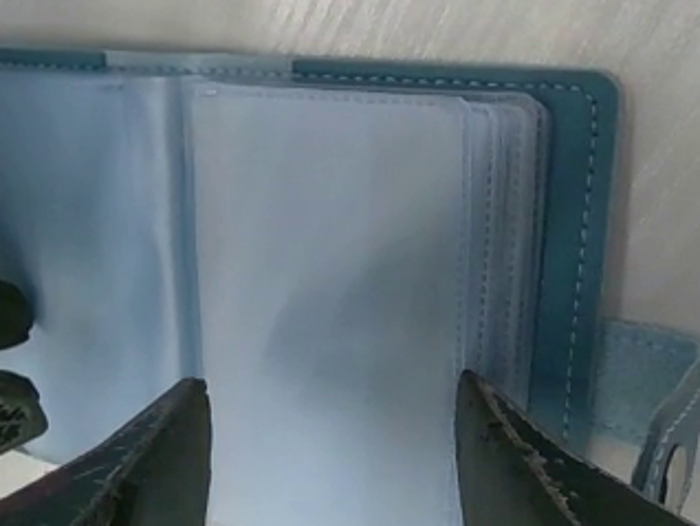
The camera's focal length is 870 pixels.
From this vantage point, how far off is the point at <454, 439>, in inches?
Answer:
Approximately 6.1 inches.
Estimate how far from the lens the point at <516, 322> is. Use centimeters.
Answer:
Around 14.5 centimeters.
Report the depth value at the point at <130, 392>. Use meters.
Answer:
Somewhere near 0.186 meters.
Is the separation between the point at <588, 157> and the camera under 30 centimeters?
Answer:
yes
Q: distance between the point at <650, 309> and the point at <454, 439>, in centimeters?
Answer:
My estimate is 4.1 centimeters.
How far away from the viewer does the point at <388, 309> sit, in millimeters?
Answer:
Roughly 154 millimeters.
